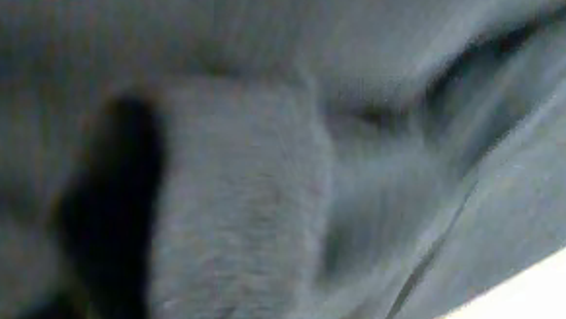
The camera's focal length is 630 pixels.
Input: I'm wondering how far the point at 84,90 is from the point at 45,273. [cm] Tell me briefly.
Output: 4.8 centimeters
Input: Estimate, in the real 3D scene, the distance from the point at 14,142 to the point at 76,34. [cm] Tell me briefly.
Output: Best guess: 2.8 centimeters.
Input: Could you tell me how far apart the point at 209,107 and the point at 504,119 really are? [cm] Tell me briefly.
Output: Just about 8.2 centimeters.
Input: The point at 14,142 is it farther from camera than the point at 504,119? Answer yes or no.
Output: no
Input: which of the point at 209,107 and the point at 438,70 does the camera see from farther away
Answer in a sentence.
Output: I'd go with the point at 438,70.
